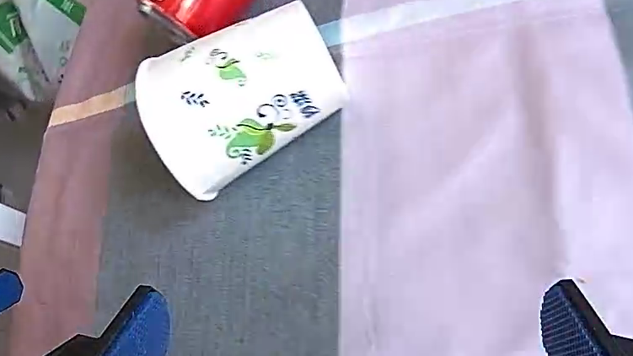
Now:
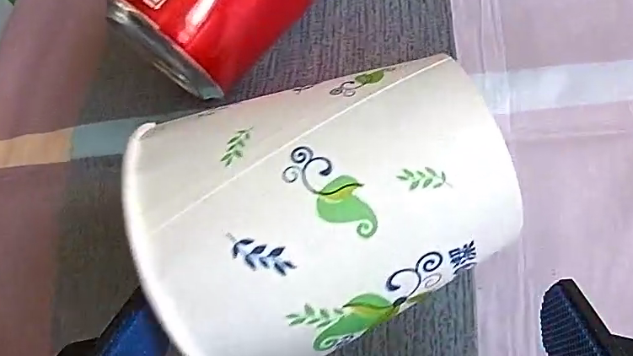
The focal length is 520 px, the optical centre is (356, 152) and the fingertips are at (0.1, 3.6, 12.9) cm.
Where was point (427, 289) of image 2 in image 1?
[286, 121]
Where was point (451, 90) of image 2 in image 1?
[288, 15]
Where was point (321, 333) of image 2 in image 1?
[228, 143]
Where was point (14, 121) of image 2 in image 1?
[86, 89]
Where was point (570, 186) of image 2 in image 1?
[403, 76]
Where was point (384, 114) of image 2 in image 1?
[254, 30]
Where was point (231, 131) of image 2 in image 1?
[187, 49]
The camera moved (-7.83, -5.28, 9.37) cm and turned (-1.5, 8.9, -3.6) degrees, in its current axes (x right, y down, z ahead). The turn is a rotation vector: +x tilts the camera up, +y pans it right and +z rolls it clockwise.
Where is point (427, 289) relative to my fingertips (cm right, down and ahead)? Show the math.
Same point in image 1: (286, 121)
Lens distortion: small
With the camera's turn undone = (286, 121) rotated by (1.5, -8.9, 3.6) degrees = (204, 99)
Shift in x = 204 - 427 = -223 px
Pixels from centre = 204 - 356 = -152 px
Depth = (focal length · move right - pixels from centre · move ahead) / shift = (520 · (-7.83) - (-152) · 9.37) / (-223) = (-4071.6 - (-1424.24)) / (-223) = -2647.36 / (-223) = 11.9 cm
Right of the camera = (x - centre x) · depth / focal length = (427 - 356) · 11.9 / 520 = 1.6 cm
Down from the camera = (y - centre y) · depth / focal length = (289 - 152) · 11.9 / 520 = 3.1 cm
From the fingertips = (right, down, depth) - fingertips = (1.6, 3.1, 11.9) - (0.1, 3.6, 12.9) = (1.5, -0.5, -1.0) cm
Would closing now pinch that exact spot? yes
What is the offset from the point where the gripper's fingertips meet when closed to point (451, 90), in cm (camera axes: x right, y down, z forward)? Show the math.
Same point in image 1: (288, 15)
Lens distortion: small
With the camera's turn undone = (288, 15) rotated by (1.5, -8.9, 3.6) degrees = (212, -11)
Shift in x = 212 - 451 = -239 px
Pixels from centre = 212 - 356 = -144 px
Depth = (focal length · move right - pixels from centre · move ahead) / shift = (520 · (-7.83) - (-144) · 9.37) / (-239) = (-4071.6 - (-1349.28)) / (-239) = -2722.32 / (-239) = 11.4 cm
Right of the camera = (x - centre x) · depth / focal length = (451 - 356) · 11.4 / 520 = 2.1 cm
Down from the camera = (y - centre y) · depth / focal length = (90 - 152) · 11.4 / 520 = -1.4 cm
From the fingertips = (right, down, depth) - fingertips = (2.1, -1.4, 11.4) - (0.1, 3.6, 12.9) = (2.0, -5.0, -1.5) cm
Would closing now pinch that exact spot? no
